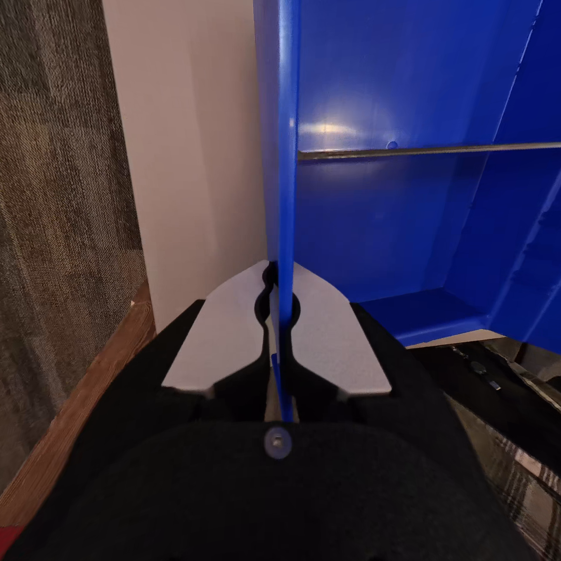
Give me the depth of the surface at x=546, y=39. Use m. No need to be exact. Reply in plain English.
0.15 metres.
Are the camera and the surface at x=124, y=202 separated by more than 0.6 metres?
Yes.
Tell me the distance from the camera to the surface at x=51, y=129. Use m. No need to be exact. Reply in plain English.
It's about 0.76 metres away.
Give me the range from the camera to the surface at x=268, y=190. Use m. No need to be exact. Reply in plain English.
0.12 metres or so.
From the camera's point of view, is the surface at x=53, y=363 more than 2 metres away?
No.
Give the 3D distance separating the surface at x=53, y=363 and the surface at x=546, y=39. Use m. No need to be exact. Reply in plain English.
Estimated: 1.60 metres.
